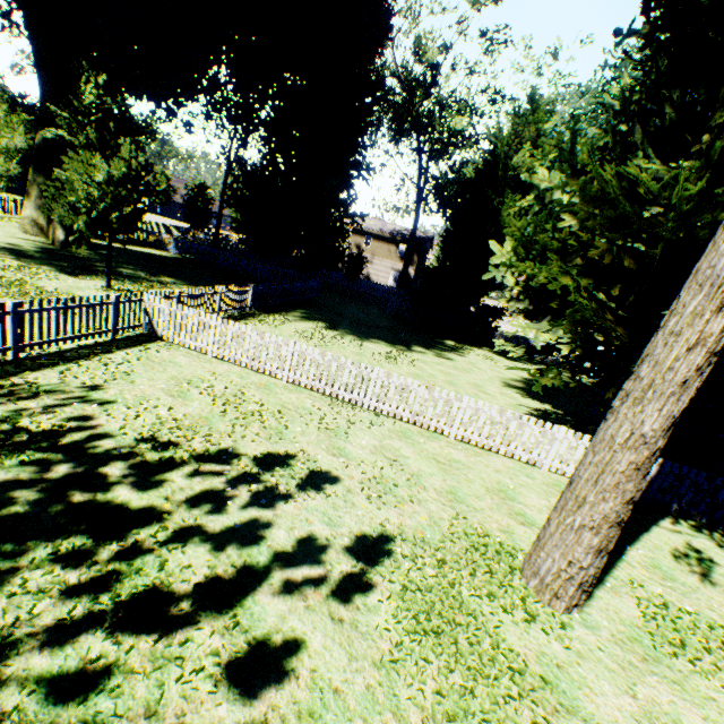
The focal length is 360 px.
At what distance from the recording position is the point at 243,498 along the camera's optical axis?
5883 mm

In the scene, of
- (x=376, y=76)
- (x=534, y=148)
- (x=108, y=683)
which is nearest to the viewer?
(x=108, y=683)

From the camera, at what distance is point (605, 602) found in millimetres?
5762

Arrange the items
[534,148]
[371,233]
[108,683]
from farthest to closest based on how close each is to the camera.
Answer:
[371,233] → [534,148] → [108,683]

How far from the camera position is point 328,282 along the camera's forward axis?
39.2 meters

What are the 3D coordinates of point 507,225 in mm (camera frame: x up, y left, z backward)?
(8284, -8834, -22000)

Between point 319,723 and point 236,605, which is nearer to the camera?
point 319,723

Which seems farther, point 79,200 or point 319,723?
point 79,200

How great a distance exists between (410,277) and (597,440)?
48693 mm

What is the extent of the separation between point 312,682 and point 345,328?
652 inches

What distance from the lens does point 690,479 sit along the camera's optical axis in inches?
345

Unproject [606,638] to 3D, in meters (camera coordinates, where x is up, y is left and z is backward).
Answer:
(-3.91, -3.46, -5.12)

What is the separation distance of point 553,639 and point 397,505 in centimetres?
287

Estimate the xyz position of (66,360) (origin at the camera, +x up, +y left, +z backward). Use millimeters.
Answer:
(40, 6965, -8523)

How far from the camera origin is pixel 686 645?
17.6 feet

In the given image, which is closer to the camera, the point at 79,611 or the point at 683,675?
the point at 79,611

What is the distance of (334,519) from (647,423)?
4.66m

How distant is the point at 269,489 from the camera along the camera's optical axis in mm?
6238

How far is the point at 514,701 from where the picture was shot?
4023 millimetres

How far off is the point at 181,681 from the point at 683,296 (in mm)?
6902

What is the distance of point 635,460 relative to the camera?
15.4 feet

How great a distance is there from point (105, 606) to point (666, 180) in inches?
538

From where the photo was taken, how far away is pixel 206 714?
3.26m
